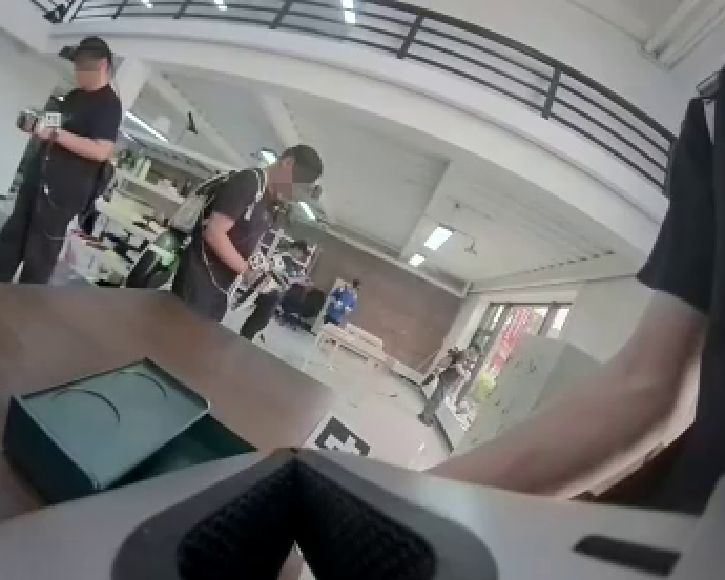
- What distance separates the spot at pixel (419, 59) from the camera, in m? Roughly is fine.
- I'd say 2.35 m.
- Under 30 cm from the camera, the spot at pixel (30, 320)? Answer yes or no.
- No.
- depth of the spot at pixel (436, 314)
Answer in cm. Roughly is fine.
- About 476 cm.
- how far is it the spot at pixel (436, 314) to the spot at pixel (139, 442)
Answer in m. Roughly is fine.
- Looks like 4.68 m.
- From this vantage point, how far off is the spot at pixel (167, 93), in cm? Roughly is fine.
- About 319 cm from the camera.
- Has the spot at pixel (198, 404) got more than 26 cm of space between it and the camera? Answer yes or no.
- Yes.
